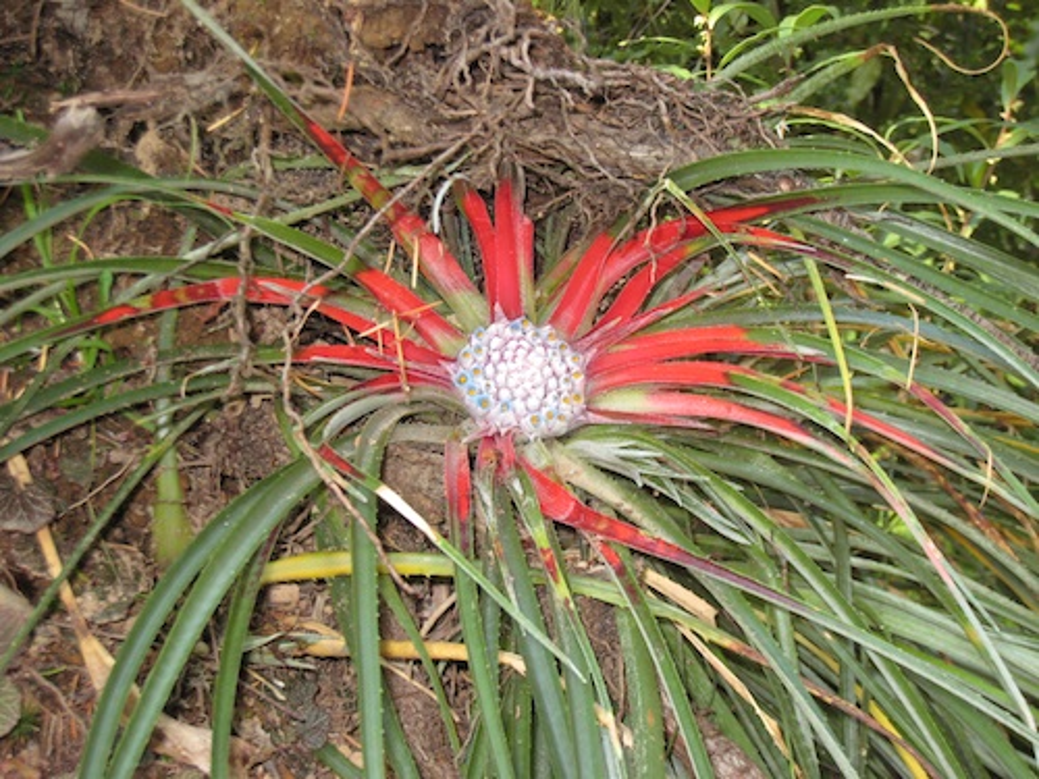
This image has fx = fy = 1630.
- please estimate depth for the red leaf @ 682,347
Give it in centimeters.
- around 84.3 centimetres
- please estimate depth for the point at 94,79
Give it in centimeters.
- around 82.9 centimetres
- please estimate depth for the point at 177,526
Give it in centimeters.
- around 82.8 centimetres
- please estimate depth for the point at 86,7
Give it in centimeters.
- around 82.1 centimetres
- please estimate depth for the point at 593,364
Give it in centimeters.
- around 86.5 centimetres
